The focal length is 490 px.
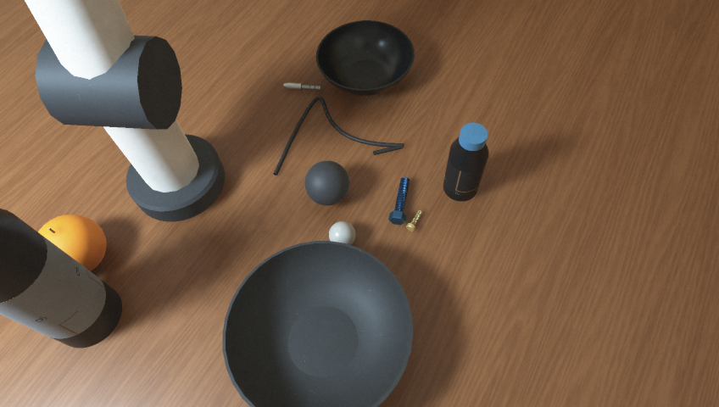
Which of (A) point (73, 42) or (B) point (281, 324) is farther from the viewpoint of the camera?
(B) point (281, 324)

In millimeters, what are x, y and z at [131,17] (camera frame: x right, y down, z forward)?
(-388, -317, 841)

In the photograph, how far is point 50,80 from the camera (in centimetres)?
45.8

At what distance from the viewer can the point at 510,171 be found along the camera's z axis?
2.139 feet

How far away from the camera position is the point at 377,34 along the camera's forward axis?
755 mm

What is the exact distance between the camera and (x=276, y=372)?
0.53 meters

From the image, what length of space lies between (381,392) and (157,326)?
0.884ft

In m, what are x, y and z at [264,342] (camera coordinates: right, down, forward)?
(-0.104, 0.152, 0.540)

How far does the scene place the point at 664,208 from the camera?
615 millimetres

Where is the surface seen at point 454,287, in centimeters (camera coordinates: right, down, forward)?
(11.1, 9.7, 57.5)

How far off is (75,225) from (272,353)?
0.27 meters

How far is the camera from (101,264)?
0.61 metres

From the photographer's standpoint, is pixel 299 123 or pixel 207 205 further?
pixel 299 123

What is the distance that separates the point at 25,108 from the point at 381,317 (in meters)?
0.62

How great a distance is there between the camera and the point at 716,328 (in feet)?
1.77

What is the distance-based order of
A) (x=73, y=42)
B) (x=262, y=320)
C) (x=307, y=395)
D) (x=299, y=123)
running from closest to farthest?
1. (x=73, y=42)
2. (x=307, y=395)
3. (x=262, y=320)
4. (x=299, y=123)

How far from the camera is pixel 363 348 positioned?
0.54m

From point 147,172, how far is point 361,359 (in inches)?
12.90

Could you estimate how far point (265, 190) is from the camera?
2.143 ft

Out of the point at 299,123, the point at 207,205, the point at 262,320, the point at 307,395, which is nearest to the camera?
the point at 307,395

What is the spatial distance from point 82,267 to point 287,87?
0.37 m

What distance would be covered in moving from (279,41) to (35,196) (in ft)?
1.37
